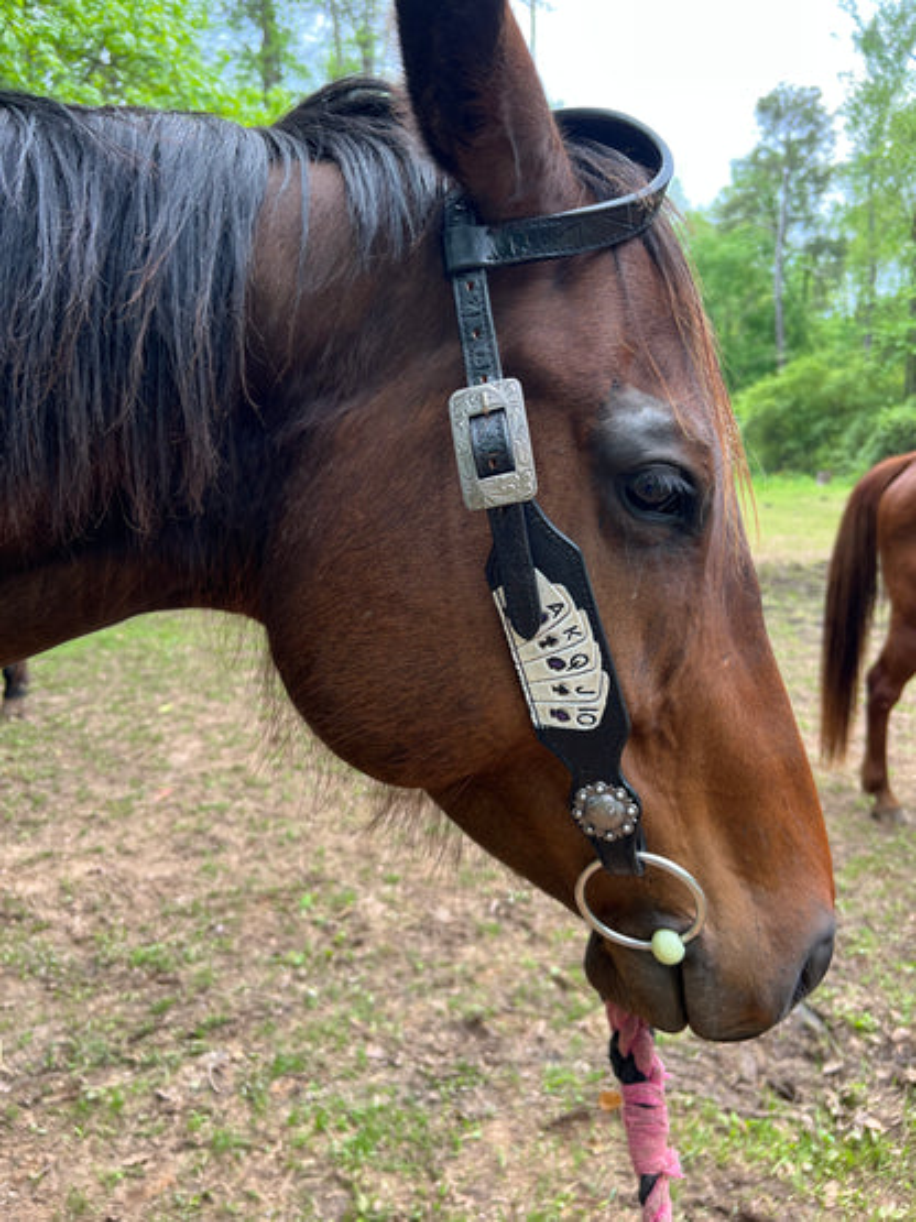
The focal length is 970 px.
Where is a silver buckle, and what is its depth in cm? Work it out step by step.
Position in the image: (518, 439)
Opposite edges: (485, 382), (498, 507)
Apparent size = sqrt((498 - 485)^2 + (507 - 382)^2) = 126 px
Actual size ≈ 6.8 cm
Distance from the camera = focal length * actual size / apparent size = 970 * 6.8 / 126 = 52.3 cm
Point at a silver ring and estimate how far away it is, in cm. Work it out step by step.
Position in the image: (641, 941)
Opposite edges: (578, 906), (705, 897)
Apparent size = sqrt((705 - 578)^2 + (906 - 897)^2) = 127 px
Actual size ≈ 7.5 cm
Distance from the camera = focal length * actual size / apparent size = 970 * 7.5 / 127 = 57.3 cm
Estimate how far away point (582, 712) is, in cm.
54.4
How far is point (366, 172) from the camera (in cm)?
55.6
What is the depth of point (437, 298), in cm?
54.3
